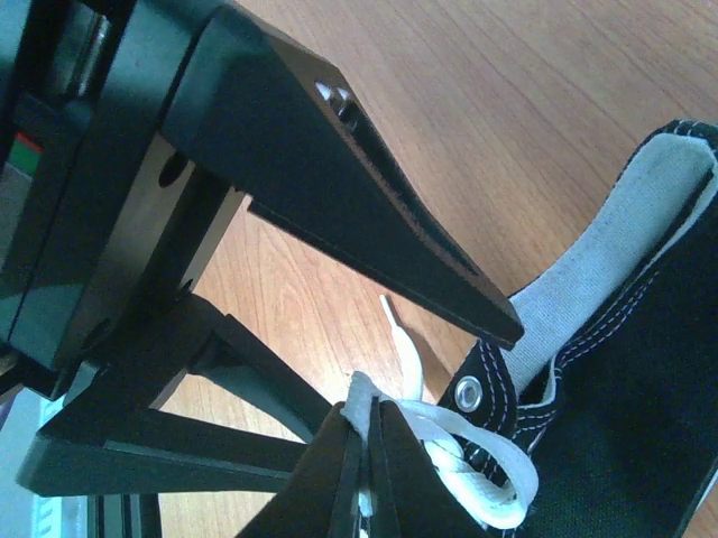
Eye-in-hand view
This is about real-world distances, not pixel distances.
Estimate the distance that separates the spot at pixel [119, 177] and the spot at pixel [209, 156].
1.5 centimeters
Estimate the distance that separates the spot at pixel [537, 133] and the spot at pixel [226, 424].
22.5 centimeters
Estimate the distance that separates the spot at pixel [636, 136] and the spot at pixel [576, 450].
12.6 centimeters
Would you say the spot at pixel [537, 133] is behind the spot at pixel [215, 284], depth-wise, from the camera's view?
no
Quick one: depth of the spot at pixel [209, 156]?
6.4 centimeters
